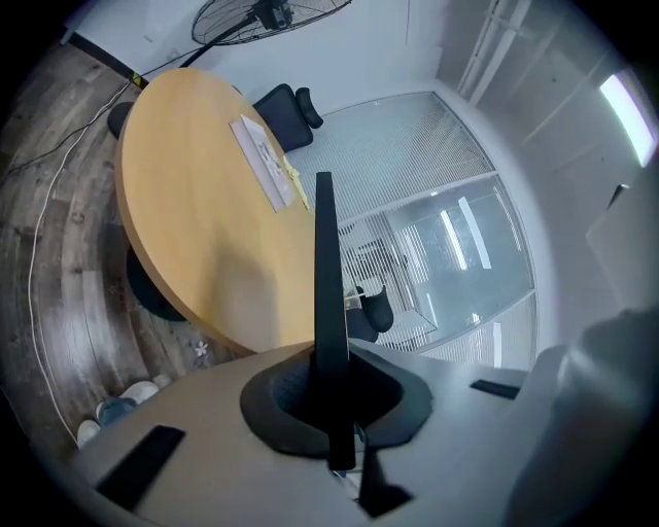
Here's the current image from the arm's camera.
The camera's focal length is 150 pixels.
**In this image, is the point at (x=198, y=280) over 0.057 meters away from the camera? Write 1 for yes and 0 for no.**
1

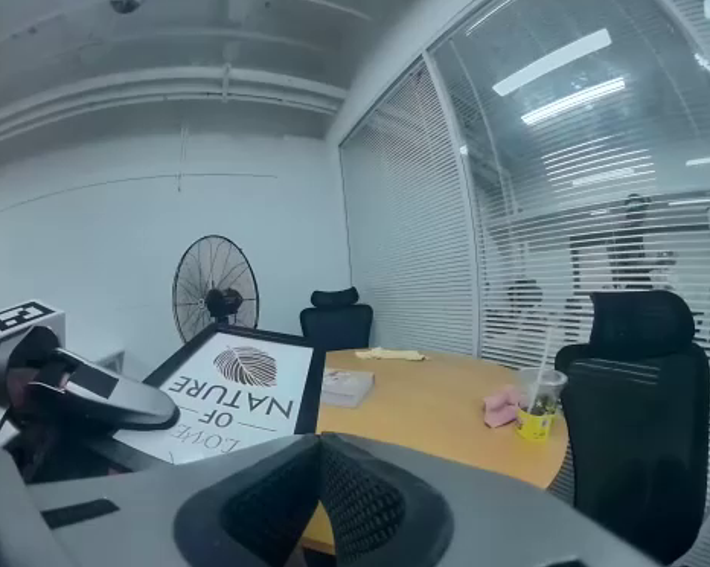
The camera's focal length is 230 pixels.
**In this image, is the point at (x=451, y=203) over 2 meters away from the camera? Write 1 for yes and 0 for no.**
0

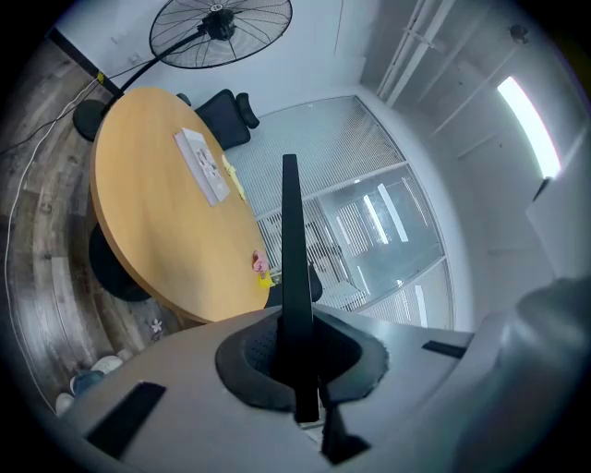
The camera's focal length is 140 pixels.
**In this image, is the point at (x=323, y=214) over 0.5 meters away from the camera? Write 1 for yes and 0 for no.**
1

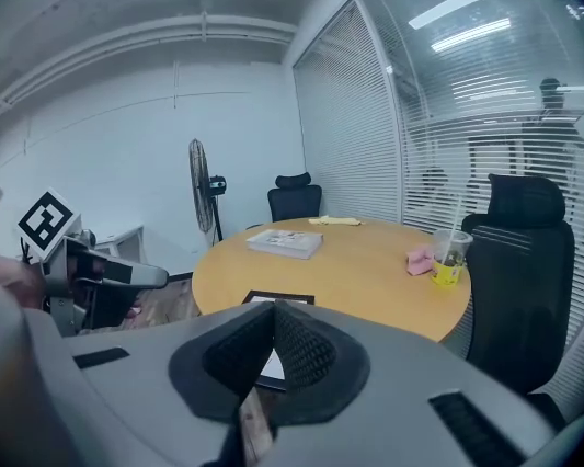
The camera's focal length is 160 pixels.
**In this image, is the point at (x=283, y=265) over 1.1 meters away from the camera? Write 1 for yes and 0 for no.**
0

